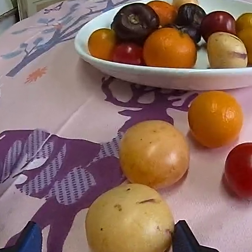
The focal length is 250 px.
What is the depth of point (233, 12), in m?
0.27
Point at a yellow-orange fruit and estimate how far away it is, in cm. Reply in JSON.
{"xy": [154, 154], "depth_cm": 12.9}
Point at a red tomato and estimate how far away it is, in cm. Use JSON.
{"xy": [250, 169], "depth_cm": 11.3}
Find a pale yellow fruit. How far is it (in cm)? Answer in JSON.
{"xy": [129, 226], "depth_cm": 10.3}
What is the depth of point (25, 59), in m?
0.35
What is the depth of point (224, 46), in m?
0.16
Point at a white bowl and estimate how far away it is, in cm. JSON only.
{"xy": [188, 77], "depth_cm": 15.7}
